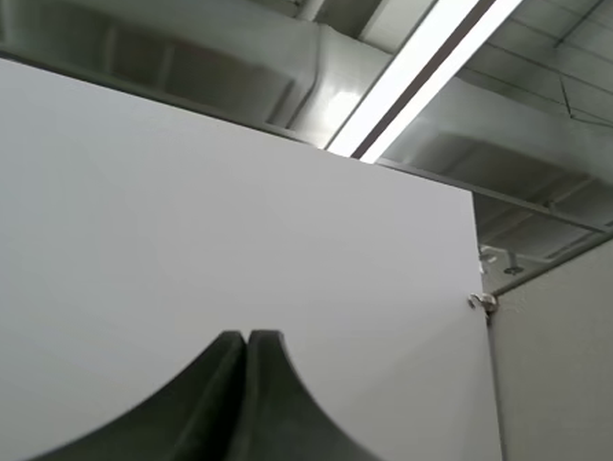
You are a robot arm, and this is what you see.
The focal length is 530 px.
### Can you tell how far the spot at pixel column 102, row 394 is from the camera in feet?
1.4 feet

### How far away from the viewer does the spot at pixel column 518, row 234 sit in feet?
10.6 feet

### By how much does the camera's distance to the spot at pixel column 538, row 7 exceed its distance to the spot at pixel column 235, row 284 in feet?
5.6 feet

